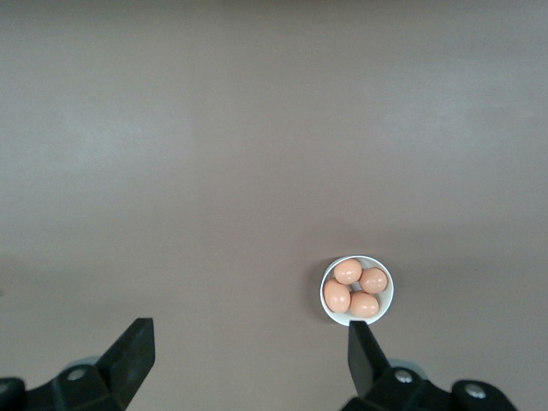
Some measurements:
Give me the depth of the spot at pixel (357, 384). Give it in centimetres.
The spot at pixel (357, 384) has a depth from the camera of 13.1 cm.
Can you tell how far the spot at pixel (62, 225) is from the camera, in centimetres?
From the lens, the spot at pixel (62, 225) is about 54.6 cm away.
Is the camera more than 100 cm away from the spot at pixel (27, 351)? Write 1 for yes and 0 for no.
0
Compute the depth of the spot at pixel (413, 349) in camera coordinates. Give it in centimetres.
In camera coordinates, the spot at pixel (413, 349) has a depth of 58.8 cm.
